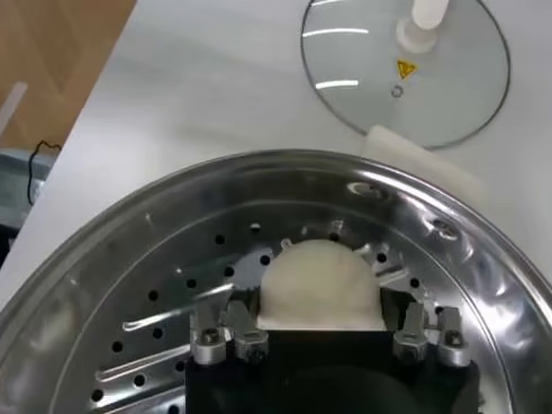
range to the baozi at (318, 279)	0.229 m
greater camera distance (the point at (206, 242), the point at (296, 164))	The point at (206, 242)
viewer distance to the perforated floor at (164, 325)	0.233 m
